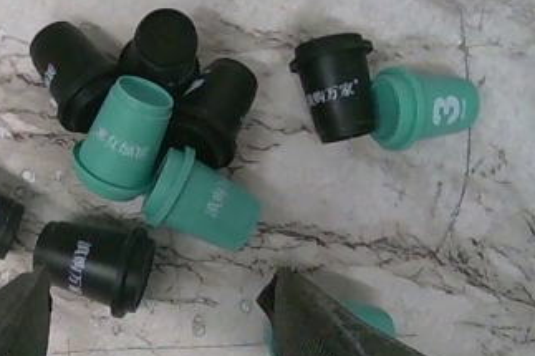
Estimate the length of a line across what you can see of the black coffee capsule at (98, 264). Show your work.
Actual size ≈ 4.5 cm
Edge pixels: (35, 249), (147, 277)
Apparent size = sqrt((147 - 35)^2 + (277 - 249)^2) = 115 px
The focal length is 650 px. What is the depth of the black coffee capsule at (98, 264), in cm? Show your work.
Distance from the camera = focal length * actual size / apparent size = 650 * 4.5 / 115 = 25.4 cm
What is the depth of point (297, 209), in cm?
29.0
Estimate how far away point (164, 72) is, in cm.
25.9
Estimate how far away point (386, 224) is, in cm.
29.2
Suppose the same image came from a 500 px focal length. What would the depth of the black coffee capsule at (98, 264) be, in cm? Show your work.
Distance from the camera = focal length * actual size / apparent size = 500 * 4.5 / 115 = 19.6 cm
